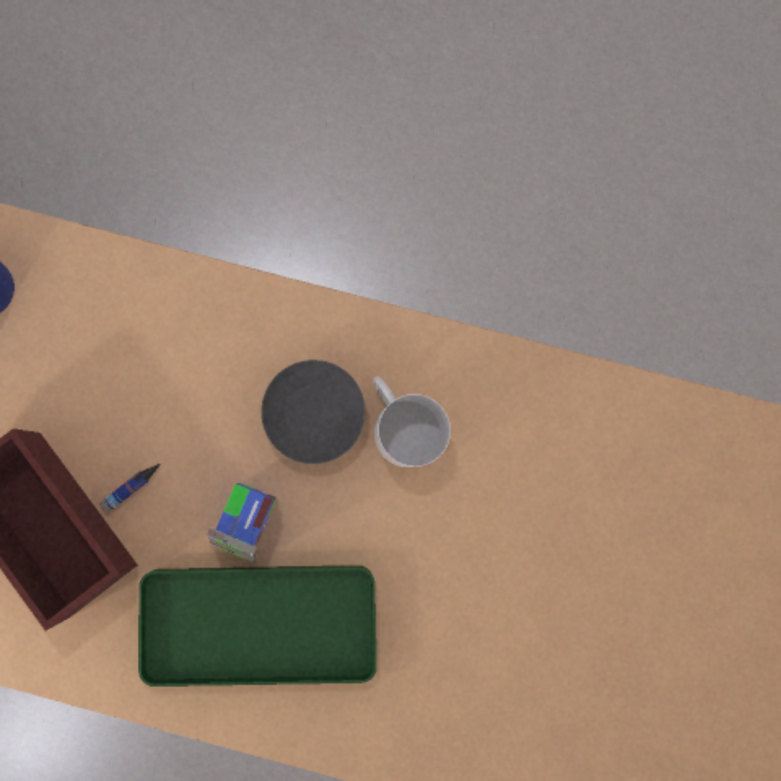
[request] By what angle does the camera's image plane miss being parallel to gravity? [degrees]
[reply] 83
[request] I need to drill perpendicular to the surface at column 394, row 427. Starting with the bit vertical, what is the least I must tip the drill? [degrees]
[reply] 0
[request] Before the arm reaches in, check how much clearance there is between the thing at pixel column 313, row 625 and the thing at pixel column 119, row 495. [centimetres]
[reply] 10
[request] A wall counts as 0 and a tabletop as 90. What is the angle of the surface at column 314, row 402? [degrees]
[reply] 90
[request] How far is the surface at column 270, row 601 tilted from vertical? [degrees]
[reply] 90
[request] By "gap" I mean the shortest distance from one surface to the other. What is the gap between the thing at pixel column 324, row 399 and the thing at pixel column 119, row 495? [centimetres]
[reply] 16
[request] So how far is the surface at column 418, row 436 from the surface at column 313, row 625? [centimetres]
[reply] 30
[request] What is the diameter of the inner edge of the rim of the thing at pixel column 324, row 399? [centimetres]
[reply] 14
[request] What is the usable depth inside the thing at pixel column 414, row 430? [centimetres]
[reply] 9
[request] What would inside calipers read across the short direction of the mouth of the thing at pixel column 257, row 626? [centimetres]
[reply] 14
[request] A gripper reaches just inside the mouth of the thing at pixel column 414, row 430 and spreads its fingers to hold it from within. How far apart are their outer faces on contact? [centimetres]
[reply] 9
